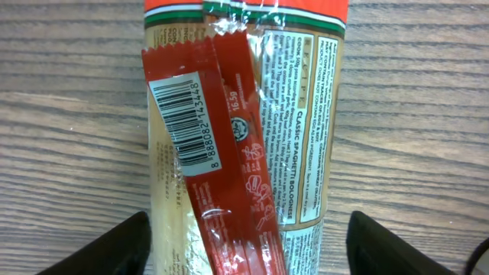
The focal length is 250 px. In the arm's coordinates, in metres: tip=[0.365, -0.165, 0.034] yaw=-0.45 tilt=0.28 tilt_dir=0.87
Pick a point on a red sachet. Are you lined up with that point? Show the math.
Red sachet: at (230, 199)
Going straight down, the gripper lands at: (243, 226)
Error right in the image ≈ -0.005 m
Error up in the image ≈ 0.012 m
Image right, in the arm's axes = (cos(yaw), sin(yaw)) = (cos(-0.45), sin(-0.45)) = (0.900, -0.435)
Image up, in the arm's axes = (-sin(yaw), cos(yaw)) = (0.435, 0.900)
Move = error right · image right + error up · image up = -0.005 · (0.900, -0.435) + 0.012 · (0.435, 0.900) = (0.001, 0.013) m
New position = tip + move = (0.365, -0.165) + (0.001, 0.013) = (0.366, -0.152) m
Length of the move = √(0.001² + 0.013²) = 0.013 m
Lined up (within 0.02 m)? 0.013 < 0.02, so yes
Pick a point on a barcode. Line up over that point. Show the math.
Barcode: at (179, 123)
Going straight down, the gripper lands at: (243, 226)
Error right in the image ≈ -0.022 m
Error up in the image ≈ 0.041 m
Image right, in the arm's axes = (cos(yaw), sin(yaw)) = (cos(-0.45), sin(-0.45)) = (0.900, -0.435)
Image up, in the arm's axes = (-sin(yaw), cos(yaw)) = (0.435, 0.900)
Move = error right · image right + error up · image up = -0.022 · (0.900, -0.435) + 0.041 · (0.435, 0.900) = (-0.002, 0.046) m
New position = tip + move = (0.365, -0.165) + (-0.002, 0.046) = (0.363, -0.119) m
Length of the move = √((-0.002)² + 0.046²) = 0.046 m
Lined up before the move (within 0.02 m)? 0.046 ≥ 0.02, so no
